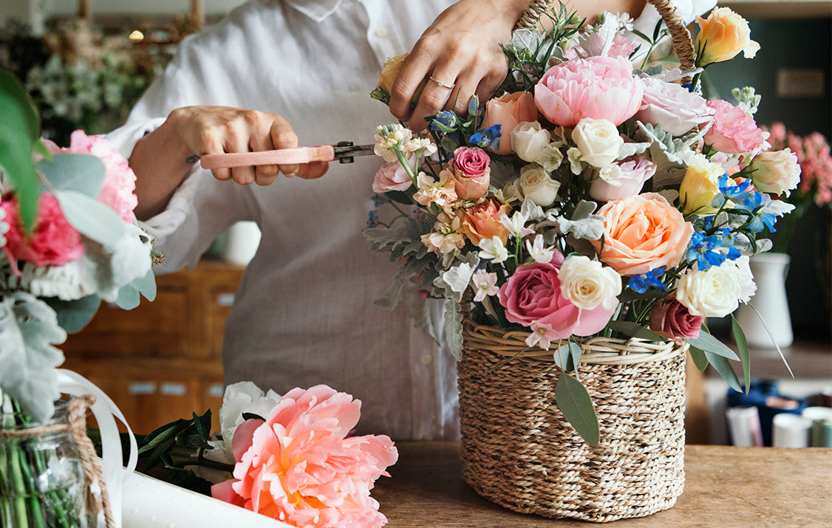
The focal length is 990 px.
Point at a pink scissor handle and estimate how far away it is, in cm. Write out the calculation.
Location: (268, 158)
Edge pixels: (199, 163), (335, 151)
Size in pixels = sqrt((335 - 199)**2 + (163 - 151)**2) = 137 px
Real size ~ 11.5 cm
Distance from the camera = focal length * real size / size in pixels = 990 * 11.5 / 137 = 83.1 cm
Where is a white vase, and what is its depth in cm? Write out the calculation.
Location: (768, 303)
Edge pixels: (765, 348), (771, 252)
Size in pixels = sqrt((771 - 765)**2 + (348 - 252)**2) = 96 px
Real size ~ 17.9 cm
Distance from the camera = focal length * real size / size in pixels = 990 * 17.9 / 96 = 184.6 cm
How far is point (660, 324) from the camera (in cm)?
76.2
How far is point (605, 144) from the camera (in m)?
0.721
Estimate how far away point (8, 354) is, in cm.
59.9
